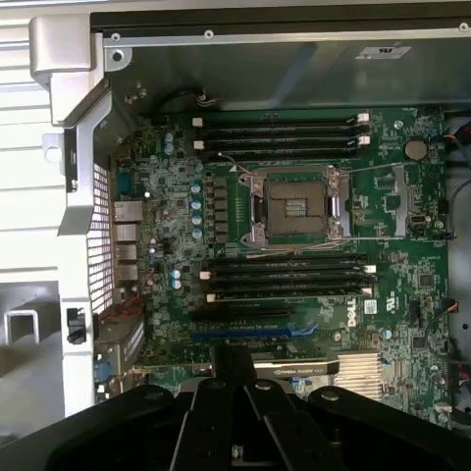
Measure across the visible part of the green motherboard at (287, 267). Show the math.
Actual size ≈ 29.1 cm
Edges: (136, 268), (446, 266)
Size in the image = √((446 - 136)² + (268 - 266)²) = 310 px
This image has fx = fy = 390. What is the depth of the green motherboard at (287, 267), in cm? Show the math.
Depth = focal length · actual size / size in the image = 390 · 29.1 / 310 = 36.6 cm
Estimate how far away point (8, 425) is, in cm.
37.0
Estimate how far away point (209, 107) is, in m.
0.348
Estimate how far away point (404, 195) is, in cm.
36.0
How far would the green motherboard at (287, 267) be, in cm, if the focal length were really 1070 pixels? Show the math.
Depth = focal length · actual size / size in the image = 1070 · 29.1 / 310 = 100.4 cm
